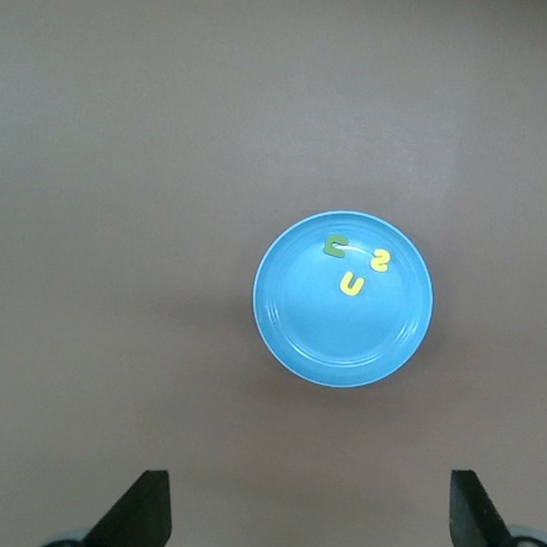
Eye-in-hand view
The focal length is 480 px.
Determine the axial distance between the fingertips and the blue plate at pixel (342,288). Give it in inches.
15
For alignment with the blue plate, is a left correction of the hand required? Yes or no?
No
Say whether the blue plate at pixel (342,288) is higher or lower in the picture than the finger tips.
Higher
